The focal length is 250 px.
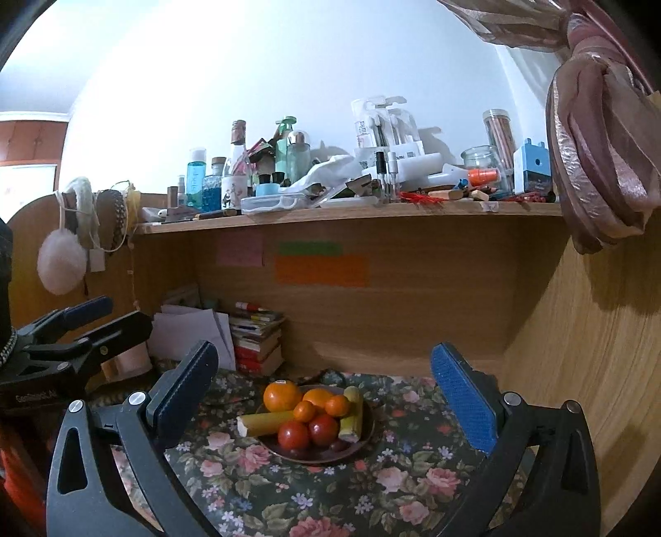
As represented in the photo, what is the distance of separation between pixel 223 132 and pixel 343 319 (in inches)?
22.37

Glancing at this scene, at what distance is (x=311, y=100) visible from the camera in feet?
1.589

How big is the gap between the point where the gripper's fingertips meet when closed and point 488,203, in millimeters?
231

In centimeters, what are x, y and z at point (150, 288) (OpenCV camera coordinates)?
(-40.7, 3.5, 49.8)

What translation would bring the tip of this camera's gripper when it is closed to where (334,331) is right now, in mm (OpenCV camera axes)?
(22, 91, 423)

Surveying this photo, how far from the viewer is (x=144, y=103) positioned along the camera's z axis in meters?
0.662

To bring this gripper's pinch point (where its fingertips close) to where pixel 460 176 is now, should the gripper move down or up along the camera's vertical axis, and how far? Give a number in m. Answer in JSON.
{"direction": "up", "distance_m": 0.159}

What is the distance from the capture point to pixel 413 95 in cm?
41.4

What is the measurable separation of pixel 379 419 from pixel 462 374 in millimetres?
364

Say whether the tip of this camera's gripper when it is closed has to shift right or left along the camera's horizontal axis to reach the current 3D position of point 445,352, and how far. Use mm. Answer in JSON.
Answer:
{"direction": "right", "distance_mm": 48}

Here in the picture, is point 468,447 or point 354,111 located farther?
point 354,111

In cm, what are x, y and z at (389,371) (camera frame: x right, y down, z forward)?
(14.5, 21.4, 52.0)

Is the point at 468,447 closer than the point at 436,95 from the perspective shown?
Yes

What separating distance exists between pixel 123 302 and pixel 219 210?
304 millimetres

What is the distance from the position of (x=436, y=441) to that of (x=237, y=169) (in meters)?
0.528

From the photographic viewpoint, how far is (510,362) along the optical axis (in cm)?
38.0

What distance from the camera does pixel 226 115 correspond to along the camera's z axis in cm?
55.8

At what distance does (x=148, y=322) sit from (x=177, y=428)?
3.59 inches

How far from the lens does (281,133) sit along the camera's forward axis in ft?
1.498

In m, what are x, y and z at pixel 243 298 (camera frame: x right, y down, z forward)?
(-0.201, 0.062, 0.616)

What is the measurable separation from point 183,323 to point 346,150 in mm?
513

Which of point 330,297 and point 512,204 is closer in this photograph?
point 512,204

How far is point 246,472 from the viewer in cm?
25.9

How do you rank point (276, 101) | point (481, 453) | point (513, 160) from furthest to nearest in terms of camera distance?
point (276, 101) > point (513, 160) > point (481, 453)

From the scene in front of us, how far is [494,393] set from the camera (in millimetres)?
63

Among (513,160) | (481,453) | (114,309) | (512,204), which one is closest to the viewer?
(512,204)

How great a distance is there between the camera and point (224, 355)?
0.504 meters
